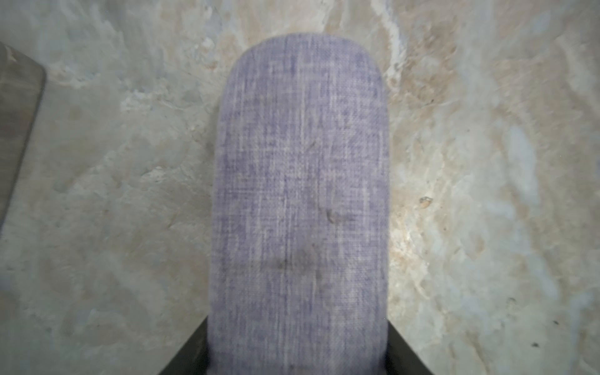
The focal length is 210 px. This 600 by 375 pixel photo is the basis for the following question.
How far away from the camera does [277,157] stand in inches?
2.68

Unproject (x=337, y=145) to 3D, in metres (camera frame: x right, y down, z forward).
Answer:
(0.013, -0.013, 0.067)

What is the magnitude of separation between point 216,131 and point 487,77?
143mm

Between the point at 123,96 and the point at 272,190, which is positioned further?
the point at 123,96

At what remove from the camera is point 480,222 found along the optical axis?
0.105 m

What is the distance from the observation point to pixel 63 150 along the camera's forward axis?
0.123 m

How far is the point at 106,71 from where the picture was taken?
4.79 inches

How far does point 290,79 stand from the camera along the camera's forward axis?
0.230 ft

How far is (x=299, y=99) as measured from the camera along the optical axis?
0.069 m

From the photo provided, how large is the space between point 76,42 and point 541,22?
0.252 m

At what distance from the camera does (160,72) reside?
4.68 inches

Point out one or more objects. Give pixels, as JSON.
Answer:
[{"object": "purple glasses case", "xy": [300, 194]}]

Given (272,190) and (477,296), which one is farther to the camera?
(477,296)

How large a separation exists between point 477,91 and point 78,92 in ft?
0.721

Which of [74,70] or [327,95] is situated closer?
[327,95]

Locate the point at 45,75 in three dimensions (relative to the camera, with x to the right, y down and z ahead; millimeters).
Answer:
(-148, -64, 125)

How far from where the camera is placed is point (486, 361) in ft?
0.339
